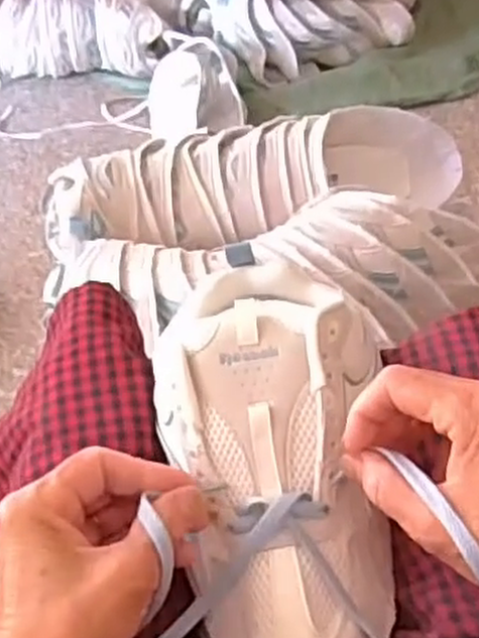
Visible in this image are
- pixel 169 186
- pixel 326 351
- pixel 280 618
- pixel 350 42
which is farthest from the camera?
pixel 350 42

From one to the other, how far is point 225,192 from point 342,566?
579 mm

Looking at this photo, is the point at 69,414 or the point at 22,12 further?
the point at 22,12

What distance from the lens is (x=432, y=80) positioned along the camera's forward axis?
1.458 metres

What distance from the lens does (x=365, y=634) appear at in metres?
0.370

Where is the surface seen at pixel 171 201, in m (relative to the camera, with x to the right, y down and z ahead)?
(-0.075, -0.132, 0.891)

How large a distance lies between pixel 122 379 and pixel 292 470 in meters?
0.121

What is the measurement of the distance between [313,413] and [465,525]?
100mm

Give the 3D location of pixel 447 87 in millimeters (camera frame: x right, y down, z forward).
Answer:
(388, -432, 1453)

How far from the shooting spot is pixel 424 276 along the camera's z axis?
80.0cm

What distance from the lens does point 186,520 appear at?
0.370 m

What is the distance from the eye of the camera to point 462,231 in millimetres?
848

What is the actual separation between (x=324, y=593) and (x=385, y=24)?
133.1 centimetres

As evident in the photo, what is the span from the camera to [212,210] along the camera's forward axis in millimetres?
897

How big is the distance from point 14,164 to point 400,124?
2.417 ft

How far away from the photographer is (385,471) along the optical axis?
35.7 centimetres

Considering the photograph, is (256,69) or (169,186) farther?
(256,69)

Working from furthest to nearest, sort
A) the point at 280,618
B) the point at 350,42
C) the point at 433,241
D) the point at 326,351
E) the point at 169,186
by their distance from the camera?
1. the point at 350,42
2. the point at 169,186
3. the point at 433,241
4. the point at 326,351
5. the point at 280,618

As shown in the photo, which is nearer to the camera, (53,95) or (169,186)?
(169,186)

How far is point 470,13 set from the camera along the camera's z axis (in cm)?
162.7

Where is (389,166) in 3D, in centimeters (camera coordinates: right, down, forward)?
(18.6, -18.8, 96.5)

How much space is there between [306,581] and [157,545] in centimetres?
7.6

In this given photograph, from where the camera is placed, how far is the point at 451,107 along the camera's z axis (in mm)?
1423
